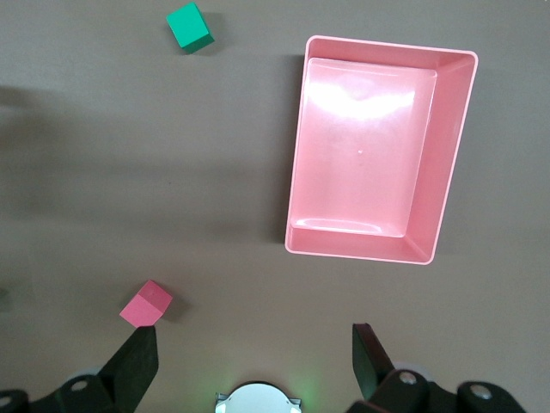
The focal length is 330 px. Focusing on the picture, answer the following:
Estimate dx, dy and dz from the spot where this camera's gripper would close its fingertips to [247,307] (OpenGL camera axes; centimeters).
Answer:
(-5.0, -14.3, -51.1)

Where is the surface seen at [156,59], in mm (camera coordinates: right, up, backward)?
(-202, 248, -554)

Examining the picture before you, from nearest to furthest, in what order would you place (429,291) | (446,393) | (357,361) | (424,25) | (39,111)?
(446,393) < (357,361) < (424,25) < (39,111) < (429,291)

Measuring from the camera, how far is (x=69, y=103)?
1.886ft

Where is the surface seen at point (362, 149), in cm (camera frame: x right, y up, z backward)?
(15.1, 10.4, -59.0)

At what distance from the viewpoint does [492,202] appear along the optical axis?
0.608m

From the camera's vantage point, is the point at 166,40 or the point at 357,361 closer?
the point at 357,361

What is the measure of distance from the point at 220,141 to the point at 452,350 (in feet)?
2.090

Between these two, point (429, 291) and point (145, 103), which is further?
point (429, 291)

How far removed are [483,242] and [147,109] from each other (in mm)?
665

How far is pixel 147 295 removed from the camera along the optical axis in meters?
0.623

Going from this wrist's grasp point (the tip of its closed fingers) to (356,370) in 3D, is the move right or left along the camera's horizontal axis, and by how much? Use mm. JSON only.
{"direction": "right", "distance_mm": 45}

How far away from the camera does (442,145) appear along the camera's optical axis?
532mm

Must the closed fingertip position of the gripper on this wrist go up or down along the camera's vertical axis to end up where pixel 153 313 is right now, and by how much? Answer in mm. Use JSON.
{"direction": "down", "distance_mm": 136}

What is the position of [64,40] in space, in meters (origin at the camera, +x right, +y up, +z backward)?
(-0.353, 0.278, -0.548)

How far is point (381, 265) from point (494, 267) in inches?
8.65

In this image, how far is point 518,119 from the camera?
56.9 cm

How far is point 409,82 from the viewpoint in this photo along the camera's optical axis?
558 mm

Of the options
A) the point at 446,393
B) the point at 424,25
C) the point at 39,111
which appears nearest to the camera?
the point at 446,393

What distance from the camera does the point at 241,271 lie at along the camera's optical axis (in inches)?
25.75

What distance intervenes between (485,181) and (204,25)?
0.547 meters

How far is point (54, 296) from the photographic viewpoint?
2.218ft

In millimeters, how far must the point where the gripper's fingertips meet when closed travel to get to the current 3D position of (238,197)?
462

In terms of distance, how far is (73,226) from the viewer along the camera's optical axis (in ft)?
2.084

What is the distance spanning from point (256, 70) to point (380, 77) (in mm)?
209

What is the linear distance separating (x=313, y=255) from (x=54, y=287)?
1.733ft

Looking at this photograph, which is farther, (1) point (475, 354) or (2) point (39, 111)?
(1) point (475, 354)
